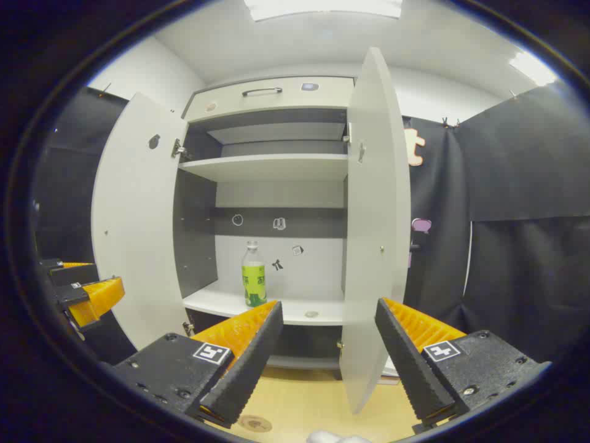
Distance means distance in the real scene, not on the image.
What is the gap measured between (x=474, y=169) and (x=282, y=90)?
1041 millimetres

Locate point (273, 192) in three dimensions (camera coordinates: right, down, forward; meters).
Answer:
(-0.075, -0.111, 0.656)

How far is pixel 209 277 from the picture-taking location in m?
0.651

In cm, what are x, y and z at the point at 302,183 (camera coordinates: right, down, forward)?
(2.1, -14.2, 64.1)

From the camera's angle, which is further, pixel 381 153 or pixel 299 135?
pixel 299 135

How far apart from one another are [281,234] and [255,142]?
41.7 centimetres

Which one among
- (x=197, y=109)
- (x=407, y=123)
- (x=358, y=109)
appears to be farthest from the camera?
(x=407, y=123)

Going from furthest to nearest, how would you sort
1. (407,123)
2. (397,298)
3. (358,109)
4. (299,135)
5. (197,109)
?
(407,123), (299,135), (197,109), (358,109), (397,298)

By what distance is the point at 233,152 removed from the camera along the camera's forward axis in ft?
2.358

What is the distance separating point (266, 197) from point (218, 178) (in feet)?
0.628

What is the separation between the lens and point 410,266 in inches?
32.90

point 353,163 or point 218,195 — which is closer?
point 353,163

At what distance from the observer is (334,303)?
20.62 inches

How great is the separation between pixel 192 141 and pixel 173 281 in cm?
47.3

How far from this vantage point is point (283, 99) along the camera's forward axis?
0.452 meters

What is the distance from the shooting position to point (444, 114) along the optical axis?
2.674ft

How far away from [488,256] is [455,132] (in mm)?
862

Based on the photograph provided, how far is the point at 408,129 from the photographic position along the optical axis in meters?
0.847

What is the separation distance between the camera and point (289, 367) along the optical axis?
51.1 cm

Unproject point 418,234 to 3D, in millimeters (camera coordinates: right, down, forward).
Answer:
(602, 69, 830)

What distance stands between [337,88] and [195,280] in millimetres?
791

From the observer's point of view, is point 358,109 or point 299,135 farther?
point 299,135

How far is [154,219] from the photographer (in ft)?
1.308
